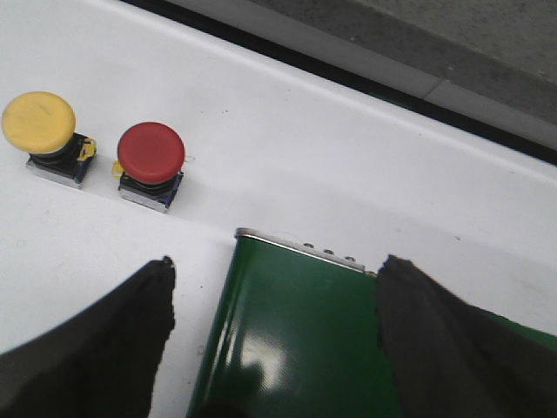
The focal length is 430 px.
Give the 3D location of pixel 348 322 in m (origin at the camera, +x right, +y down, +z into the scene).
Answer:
(0.041, 0.078, 0.256)

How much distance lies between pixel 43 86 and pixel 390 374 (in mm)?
314

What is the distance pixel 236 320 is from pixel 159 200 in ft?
0.34

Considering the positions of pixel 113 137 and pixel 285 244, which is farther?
pixel 113 137

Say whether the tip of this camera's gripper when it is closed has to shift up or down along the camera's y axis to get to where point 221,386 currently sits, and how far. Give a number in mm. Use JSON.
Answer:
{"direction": "down", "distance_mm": 70}

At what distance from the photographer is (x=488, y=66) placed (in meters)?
0.33

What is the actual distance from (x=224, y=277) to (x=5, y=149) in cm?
17.8

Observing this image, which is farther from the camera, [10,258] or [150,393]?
[10,258]

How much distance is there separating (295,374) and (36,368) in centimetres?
19.8

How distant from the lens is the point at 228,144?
34.8cm

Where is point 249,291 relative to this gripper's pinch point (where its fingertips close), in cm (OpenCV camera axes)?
(-1.7, 2.5, 13.1)

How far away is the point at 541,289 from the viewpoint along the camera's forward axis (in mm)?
375

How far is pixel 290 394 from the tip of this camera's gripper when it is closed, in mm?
142

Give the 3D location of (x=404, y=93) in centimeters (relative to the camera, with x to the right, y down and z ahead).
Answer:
(11.7, -9.1, 40.3)

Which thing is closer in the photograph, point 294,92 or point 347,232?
point 347,232

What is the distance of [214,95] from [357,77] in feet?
0.44

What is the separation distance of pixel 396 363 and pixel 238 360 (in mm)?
148

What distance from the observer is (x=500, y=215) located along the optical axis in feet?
1.28

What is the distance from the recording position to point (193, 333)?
29.5 cm

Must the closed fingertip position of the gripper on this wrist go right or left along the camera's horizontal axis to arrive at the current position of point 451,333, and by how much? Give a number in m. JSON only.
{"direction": "right", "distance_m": 0.031}

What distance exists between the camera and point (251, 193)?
0.34m

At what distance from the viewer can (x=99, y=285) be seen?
289mm

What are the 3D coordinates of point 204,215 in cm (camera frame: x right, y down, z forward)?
(-5.6, 1.8, 32.4)

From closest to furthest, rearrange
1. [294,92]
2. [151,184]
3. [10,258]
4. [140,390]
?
1. [140,390]
2. [151,184]
3. [10,258]
4. [294,92]

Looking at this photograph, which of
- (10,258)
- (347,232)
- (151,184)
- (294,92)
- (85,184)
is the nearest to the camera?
(151,184)

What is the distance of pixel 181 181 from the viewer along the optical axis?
328 mm

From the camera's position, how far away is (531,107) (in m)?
0.35
